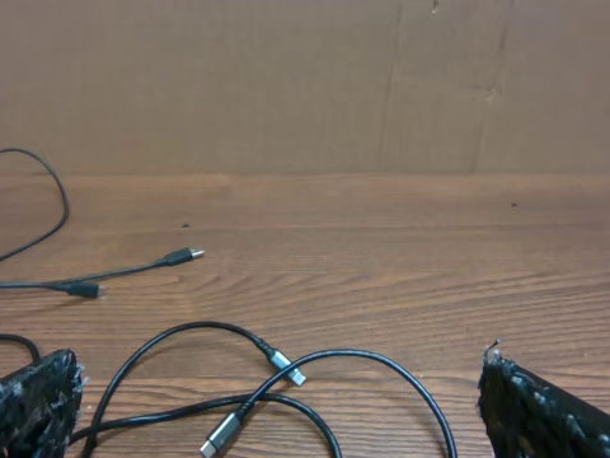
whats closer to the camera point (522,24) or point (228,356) Point (228,356)
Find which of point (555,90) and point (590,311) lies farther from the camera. Point (555,90)
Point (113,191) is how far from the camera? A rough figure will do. 22 inches
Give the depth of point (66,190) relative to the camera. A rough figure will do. 22 inches
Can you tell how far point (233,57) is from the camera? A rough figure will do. 21 inches
